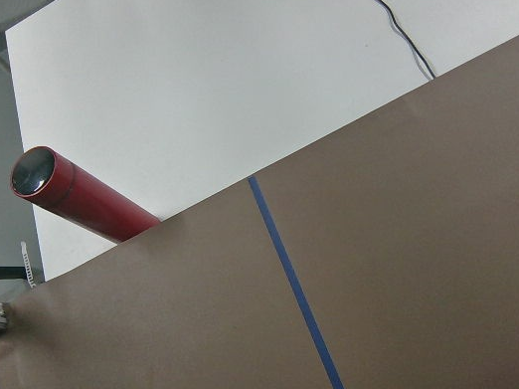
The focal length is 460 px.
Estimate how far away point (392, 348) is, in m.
0.464
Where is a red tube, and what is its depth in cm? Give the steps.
Pixel: (78, 200)
Edge pixels: (69, 220), (96, 178)
Apparent size = sqrt((96 - 69)^2 + (220 - 178)^2) = 50 px
Real size ≈ 6.0 cm
Distance = focal length * real size / apparent size = 460 * 6.0 / 50 = 55.2 cm
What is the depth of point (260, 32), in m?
0.788
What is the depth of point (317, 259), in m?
0.518
